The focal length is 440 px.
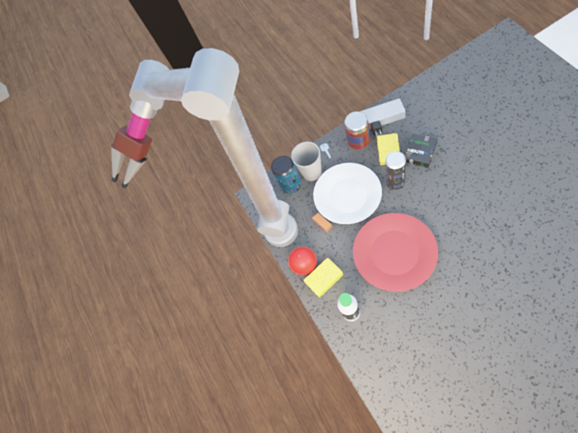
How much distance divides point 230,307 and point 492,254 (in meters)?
1.218

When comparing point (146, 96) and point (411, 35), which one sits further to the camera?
point (411, 35)

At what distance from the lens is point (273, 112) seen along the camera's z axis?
7.872 ft

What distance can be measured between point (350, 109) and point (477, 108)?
1.032 metres

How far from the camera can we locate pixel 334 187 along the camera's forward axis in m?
1.317

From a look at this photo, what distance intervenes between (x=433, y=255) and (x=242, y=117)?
0.658 metres

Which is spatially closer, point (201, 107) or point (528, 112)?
point (201, 107)

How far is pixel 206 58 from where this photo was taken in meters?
0.681

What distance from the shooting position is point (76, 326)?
2144 mm

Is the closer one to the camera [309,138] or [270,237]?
[270,237]

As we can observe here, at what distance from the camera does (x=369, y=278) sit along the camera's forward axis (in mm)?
1174

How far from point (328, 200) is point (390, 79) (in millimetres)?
1290

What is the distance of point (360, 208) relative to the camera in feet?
4.170

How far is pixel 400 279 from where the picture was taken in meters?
1.161

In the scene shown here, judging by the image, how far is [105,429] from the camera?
1.917 meters

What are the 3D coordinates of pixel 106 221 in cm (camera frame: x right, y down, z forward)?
(-97.1, 2.5, 235.4)

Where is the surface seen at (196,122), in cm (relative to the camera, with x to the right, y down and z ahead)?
(-51.9, -53.1, 248.9)
